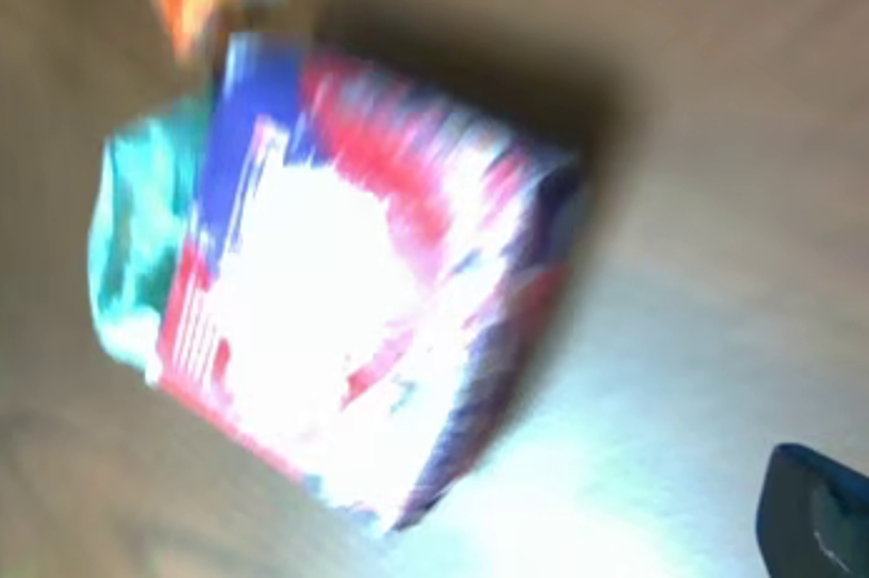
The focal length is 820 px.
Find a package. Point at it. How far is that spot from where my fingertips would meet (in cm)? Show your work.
Where the fingertips would meet: at (324, 537), depth: about 9.5 cm
Package: at (374, 243), depth: about 23.9 cm
Ahead = object depth - fingertip depth = 23.9 - 9.5 = 14.4 cm
Right of the fingertips: about 1.4 cm
Down from the fingertips: about -3.3 cm
Straight-line distance = sqrt(ahead^2 + right^2 + down^2) = sqrt(14.4^2 + 1.4^2 + (-3.3)^2) = 14.8 cm
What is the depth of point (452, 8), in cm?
27.8
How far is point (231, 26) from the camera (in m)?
0.333
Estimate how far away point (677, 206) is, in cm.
24.5
